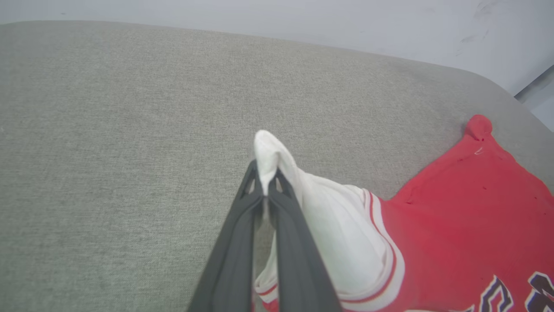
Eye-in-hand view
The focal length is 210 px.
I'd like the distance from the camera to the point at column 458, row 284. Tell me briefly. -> Roughly 16.0 centimetres.
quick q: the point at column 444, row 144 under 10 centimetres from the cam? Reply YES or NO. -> NO.
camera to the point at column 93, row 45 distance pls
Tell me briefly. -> Around 28.1 centimetres.
